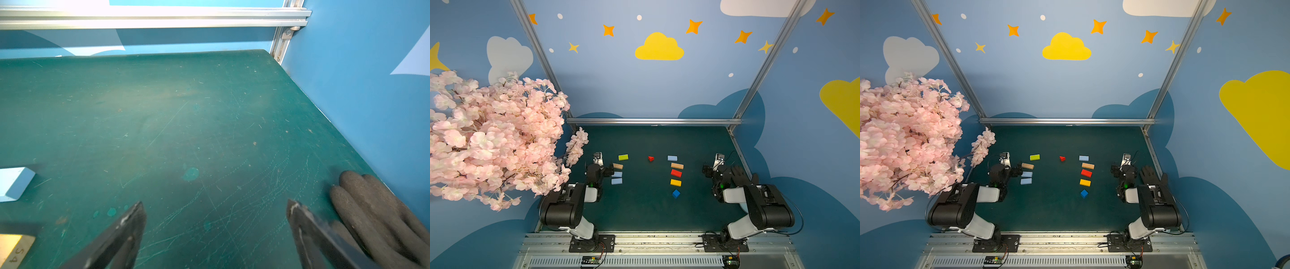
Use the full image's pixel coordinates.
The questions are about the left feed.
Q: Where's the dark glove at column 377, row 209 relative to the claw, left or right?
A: Right.
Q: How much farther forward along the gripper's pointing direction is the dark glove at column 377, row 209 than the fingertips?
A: 4.6 centimetres.
